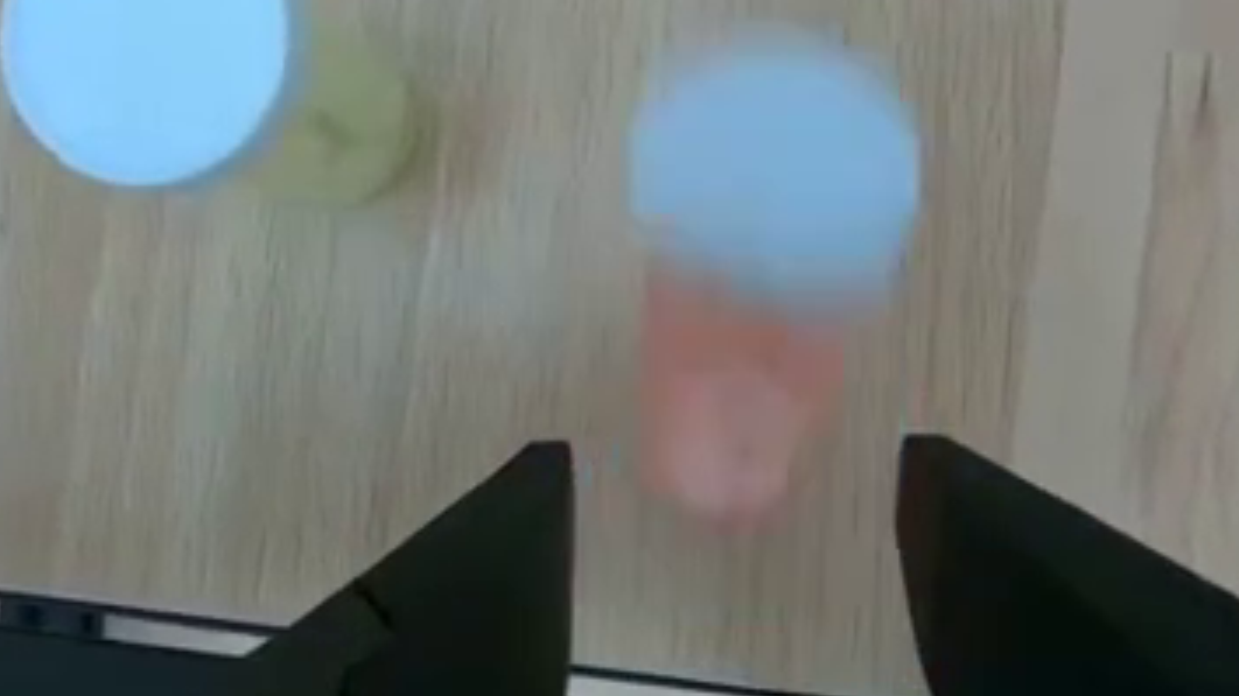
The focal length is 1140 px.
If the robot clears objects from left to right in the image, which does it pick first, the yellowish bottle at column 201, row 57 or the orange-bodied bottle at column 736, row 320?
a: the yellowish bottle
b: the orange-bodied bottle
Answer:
a: the yellowish bottle
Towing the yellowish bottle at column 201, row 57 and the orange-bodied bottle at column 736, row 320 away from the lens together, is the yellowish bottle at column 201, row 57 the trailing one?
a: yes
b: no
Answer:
a: yes
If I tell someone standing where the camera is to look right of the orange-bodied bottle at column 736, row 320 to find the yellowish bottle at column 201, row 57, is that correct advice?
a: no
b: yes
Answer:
a: no
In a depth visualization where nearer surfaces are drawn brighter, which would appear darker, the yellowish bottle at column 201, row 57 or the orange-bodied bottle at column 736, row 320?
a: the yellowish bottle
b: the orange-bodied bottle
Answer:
b: the orange-bodied bottle
